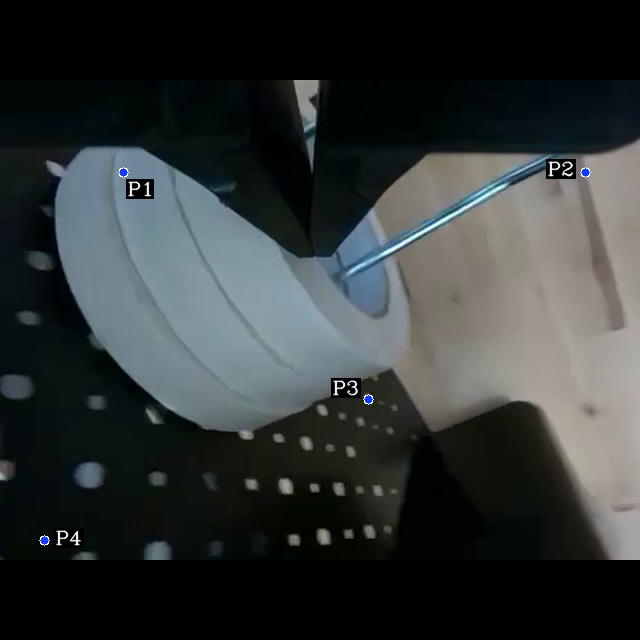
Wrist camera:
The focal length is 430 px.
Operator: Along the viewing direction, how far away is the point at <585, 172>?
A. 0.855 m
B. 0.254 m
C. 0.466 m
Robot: B
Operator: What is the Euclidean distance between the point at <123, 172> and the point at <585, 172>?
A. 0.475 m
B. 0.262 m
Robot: B
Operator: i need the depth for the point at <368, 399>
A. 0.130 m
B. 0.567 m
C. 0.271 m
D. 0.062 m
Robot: C
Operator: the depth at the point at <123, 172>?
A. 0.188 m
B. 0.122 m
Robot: B
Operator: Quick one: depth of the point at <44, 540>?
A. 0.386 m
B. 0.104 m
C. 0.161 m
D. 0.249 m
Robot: B
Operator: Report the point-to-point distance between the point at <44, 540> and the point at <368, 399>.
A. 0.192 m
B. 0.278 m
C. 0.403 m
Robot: A
